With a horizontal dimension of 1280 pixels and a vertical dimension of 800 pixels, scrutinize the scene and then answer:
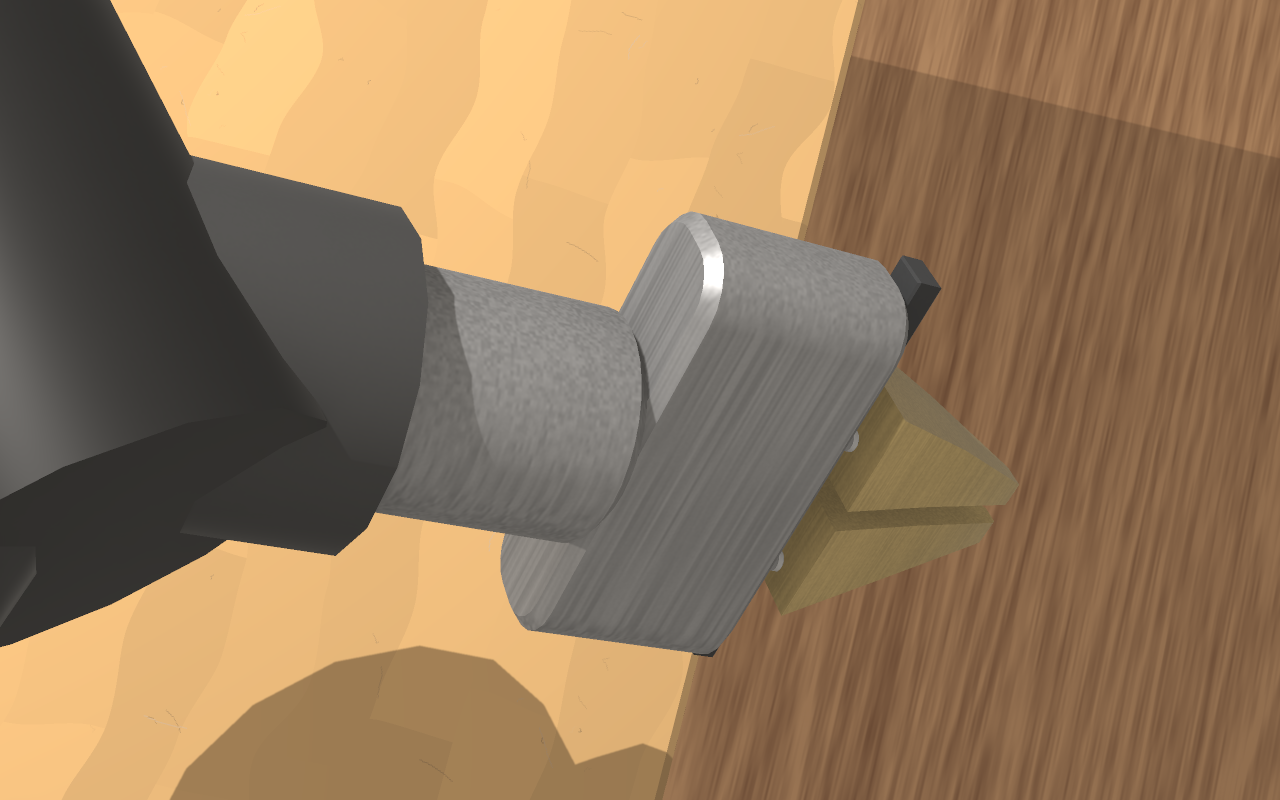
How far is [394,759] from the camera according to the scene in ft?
1.647

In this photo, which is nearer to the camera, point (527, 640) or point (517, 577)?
point (517, 577)

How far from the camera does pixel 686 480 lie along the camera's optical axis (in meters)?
0.376

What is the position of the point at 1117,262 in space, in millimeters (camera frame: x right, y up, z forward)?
(371, 107, 1454)

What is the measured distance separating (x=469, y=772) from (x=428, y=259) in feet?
0.475

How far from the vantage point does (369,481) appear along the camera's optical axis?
32.9 centimetres

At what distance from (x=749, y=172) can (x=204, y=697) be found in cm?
21.2

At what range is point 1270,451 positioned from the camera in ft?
4.654

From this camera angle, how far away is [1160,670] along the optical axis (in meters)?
1.380

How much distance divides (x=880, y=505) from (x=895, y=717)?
1.008 metres

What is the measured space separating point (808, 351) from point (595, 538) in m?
0.058

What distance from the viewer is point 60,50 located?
30.7 cm

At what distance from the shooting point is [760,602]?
1.394 metres

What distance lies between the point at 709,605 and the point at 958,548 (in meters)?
0.065

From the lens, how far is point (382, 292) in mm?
326

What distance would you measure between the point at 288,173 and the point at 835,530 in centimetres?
22.5

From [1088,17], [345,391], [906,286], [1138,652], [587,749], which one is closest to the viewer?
[345,391]

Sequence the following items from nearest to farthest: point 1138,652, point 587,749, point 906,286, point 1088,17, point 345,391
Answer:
point 345,391 → point 906,286 → point 587,749 → point 1138,652 → point 1088,17

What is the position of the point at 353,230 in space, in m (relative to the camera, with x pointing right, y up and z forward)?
(-0.051, 0.030, 0.332)

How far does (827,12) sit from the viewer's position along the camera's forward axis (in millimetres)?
552

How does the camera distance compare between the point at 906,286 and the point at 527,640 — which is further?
the point at 527,640

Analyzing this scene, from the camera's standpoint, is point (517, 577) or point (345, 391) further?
point (517, 577)

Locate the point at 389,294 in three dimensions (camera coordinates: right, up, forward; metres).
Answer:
(-0.044, 0.018, 0.327)
